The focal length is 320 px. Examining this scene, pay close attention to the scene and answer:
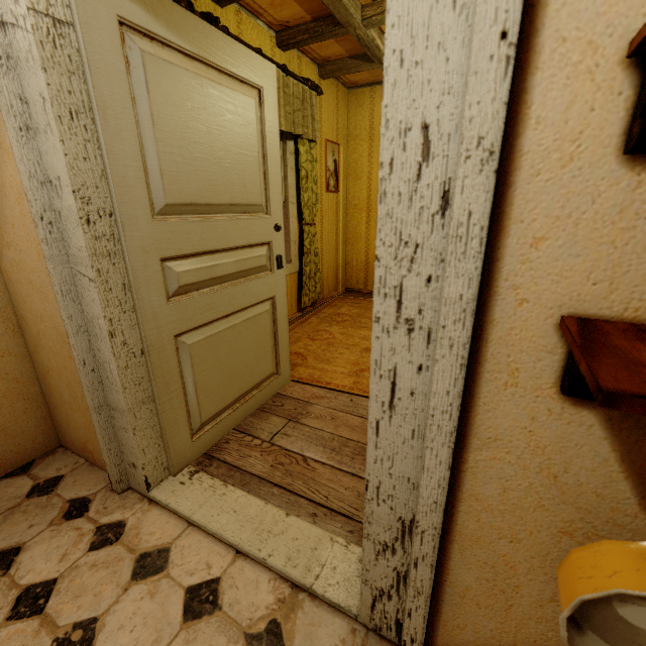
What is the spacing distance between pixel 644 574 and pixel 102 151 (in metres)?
1.74

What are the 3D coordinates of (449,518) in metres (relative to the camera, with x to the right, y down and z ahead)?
(0.32, 0.49, 0.81)

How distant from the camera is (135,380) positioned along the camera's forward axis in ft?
4.70

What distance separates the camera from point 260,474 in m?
1.72

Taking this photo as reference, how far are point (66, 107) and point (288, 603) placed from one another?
6.13 feet

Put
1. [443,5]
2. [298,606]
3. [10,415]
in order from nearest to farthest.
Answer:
1. [443,5]
2. [298,606]
3. [10,415]

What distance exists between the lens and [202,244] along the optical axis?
1610 mm

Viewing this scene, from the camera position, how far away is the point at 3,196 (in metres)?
1.37

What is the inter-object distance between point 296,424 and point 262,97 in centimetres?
198

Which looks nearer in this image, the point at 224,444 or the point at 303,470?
the point at 303,470

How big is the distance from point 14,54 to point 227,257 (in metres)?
1.02

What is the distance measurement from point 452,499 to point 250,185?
5.83 ft

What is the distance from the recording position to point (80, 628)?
3.59 ft

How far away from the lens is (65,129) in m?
1.08

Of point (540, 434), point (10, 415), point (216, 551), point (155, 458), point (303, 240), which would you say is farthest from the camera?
point (303, 240)

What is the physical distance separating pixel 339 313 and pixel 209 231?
2.79 m

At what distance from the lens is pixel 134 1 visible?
1178mm

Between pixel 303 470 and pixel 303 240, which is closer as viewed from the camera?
pixel 303 470

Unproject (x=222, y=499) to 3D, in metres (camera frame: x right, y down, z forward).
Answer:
(-0.48, 0.84, 1.54)

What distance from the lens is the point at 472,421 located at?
0.71m

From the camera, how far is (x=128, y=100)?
121 cm

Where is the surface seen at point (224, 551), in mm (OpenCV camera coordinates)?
(-407, 946, 1336)

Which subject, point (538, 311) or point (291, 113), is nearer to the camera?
point (538, 311)
